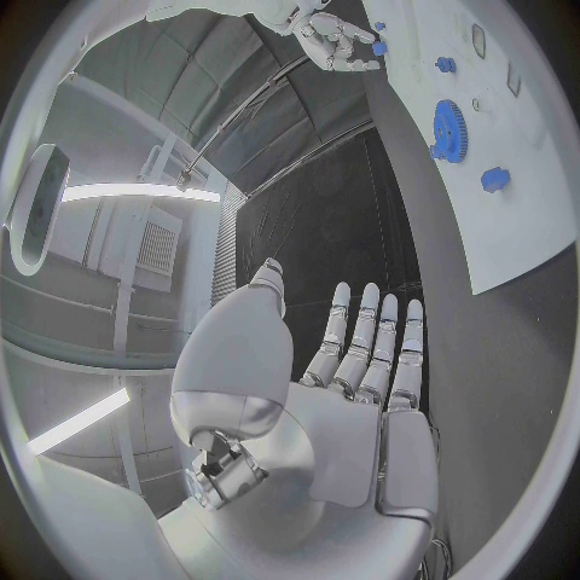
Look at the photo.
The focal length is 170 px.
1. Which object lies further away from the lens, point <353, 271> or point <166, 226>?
point <166, 226>
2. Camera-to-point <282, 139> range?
1.01 meters
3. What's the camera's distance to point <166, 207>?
1.71 meters
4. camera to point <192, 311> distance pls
1.96 meters
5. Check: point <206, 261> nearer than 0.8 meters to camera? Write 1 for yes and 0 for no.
0
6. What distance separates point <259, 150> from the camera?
1.08 meters
